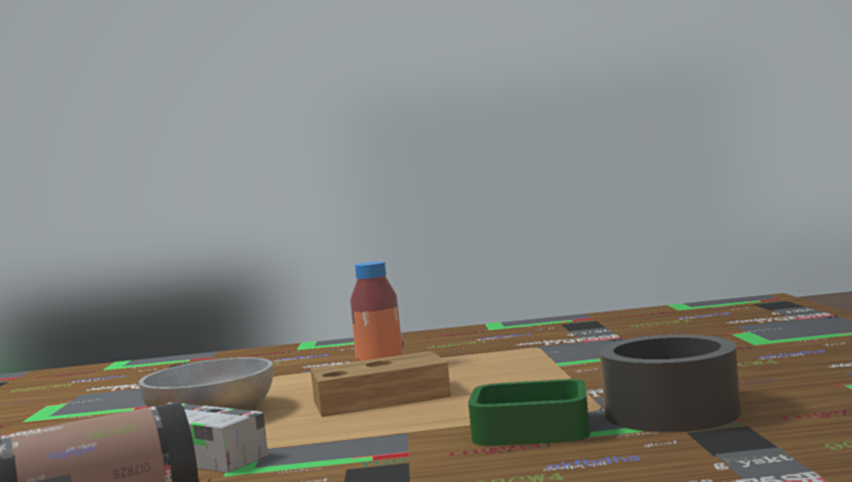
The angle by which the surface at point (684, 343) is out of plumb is 0°.
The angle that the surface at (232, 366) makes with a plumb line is 5°.
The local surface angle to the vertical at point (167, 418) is 62°.
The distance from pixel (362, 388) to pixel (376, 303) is 13.2 cm.
